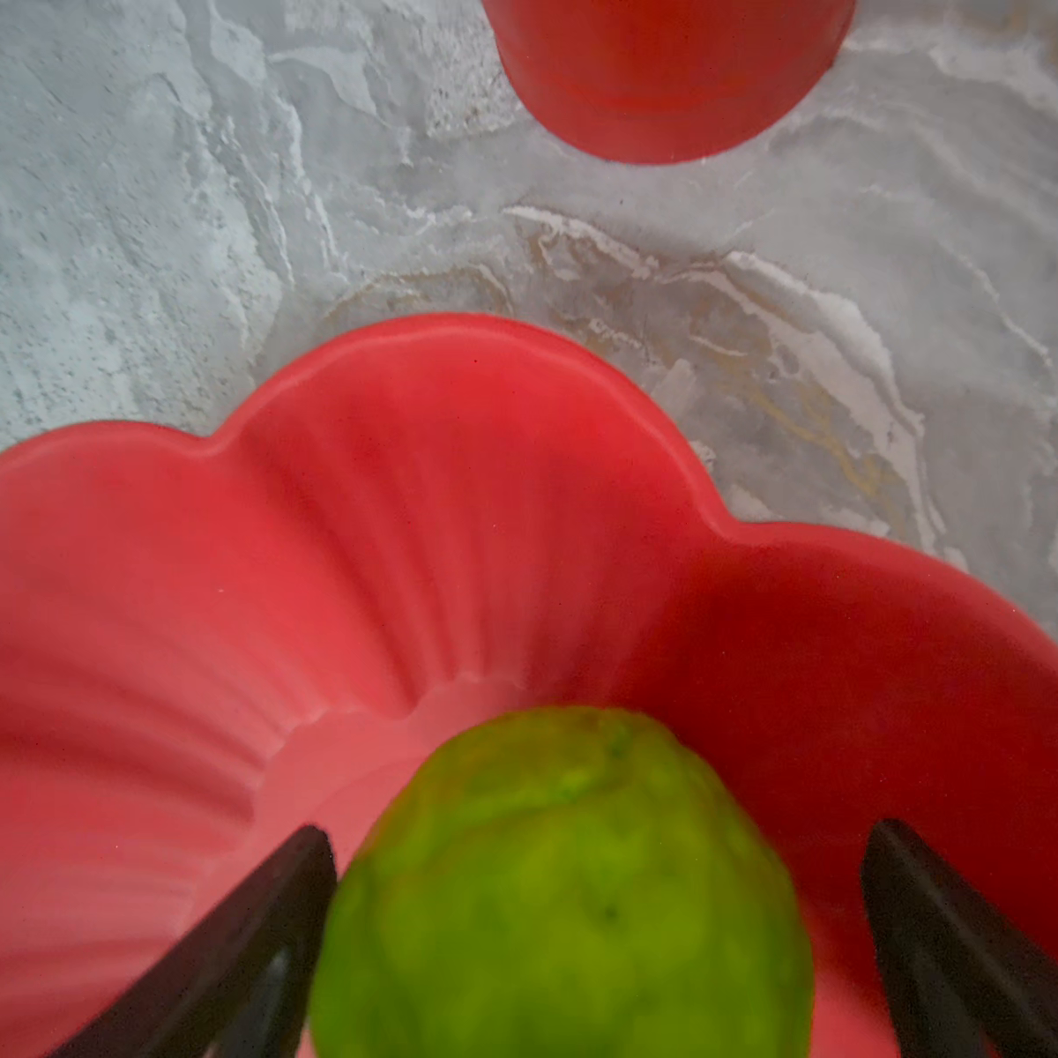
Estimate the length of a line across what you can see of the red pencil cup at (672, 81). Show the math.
Physical size ≈ 7.1 cm
Endpoints: (510, 81), (816, 81)
Size in pixels = 816 - 510 = 306 px
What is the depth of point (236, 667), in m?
0.131
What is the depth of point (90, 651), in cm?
12.0
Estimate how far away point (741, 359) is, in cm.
13.7
